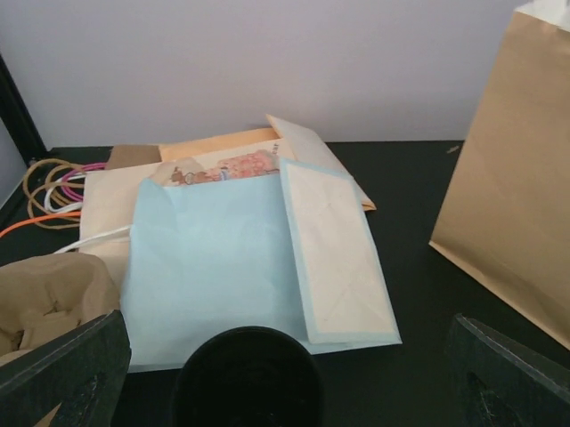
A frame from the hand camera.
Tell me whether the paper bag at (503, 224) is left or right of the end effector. Right.
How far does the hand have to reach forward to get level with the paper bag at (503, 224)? Around 23 cm.
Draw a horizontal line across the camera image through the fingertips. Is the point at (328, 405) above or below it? Below.
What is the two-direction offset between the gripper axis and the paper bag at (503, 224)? Right: 21 cm / down: 8 cm.
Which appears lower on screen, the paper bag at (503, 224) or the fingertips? The fingertips.
